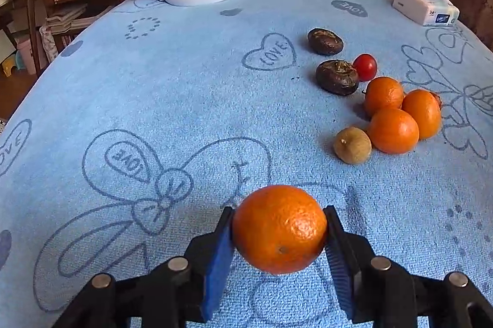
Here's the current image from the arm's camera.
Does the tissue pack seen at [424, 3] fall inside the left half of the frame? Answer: No
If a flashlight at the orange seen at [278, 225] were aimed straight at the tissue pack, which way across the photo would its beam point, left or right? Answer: Right
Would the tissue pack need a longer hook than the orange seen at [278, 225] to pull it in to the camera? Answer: Yes
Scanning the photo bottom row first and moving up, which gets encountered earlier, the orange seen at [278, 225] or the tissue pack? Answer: The orange
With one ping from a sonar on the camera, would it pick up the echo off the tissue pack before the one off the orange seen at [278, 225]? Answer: No
